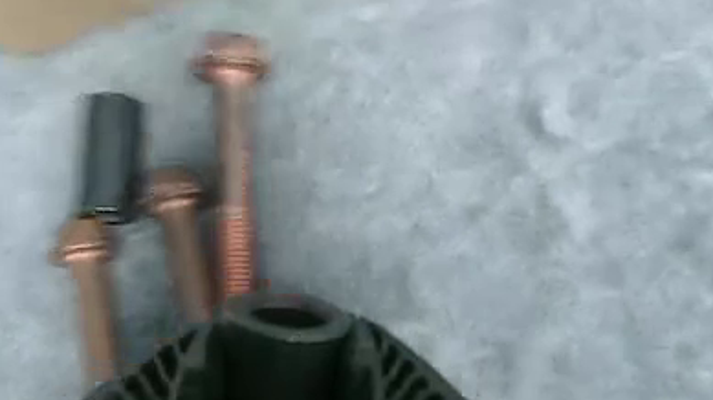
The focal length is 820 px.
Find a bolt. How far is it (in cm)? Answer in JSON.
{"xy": [173, 186], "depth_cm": 21.4}
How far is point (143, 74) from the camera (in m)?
0.25
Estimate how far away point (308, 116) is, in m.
0.22
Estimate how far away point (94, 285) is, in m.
0.22
